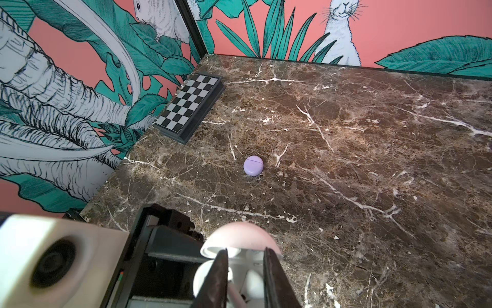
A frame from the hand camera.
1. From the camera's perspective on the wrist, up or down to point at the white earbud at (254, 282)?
down
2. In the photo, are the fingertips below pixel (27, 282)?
no
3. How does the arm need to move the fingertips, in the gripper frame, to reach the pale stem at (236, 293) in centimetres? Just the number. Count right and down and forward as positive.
(-0.3, +1.4, -0.9)
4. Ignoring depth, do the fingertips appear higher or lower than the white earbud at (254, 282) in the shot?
higher
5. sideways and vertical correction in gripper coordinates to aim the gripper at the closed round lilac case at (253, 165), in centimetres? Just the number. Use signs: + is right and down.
(+2.7, +11.3)
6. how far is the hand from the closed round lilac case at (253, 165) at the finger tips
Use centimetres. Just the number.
32.5
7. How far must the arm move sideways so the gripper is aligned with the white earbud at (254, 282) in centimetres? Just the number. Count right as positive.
+0.7
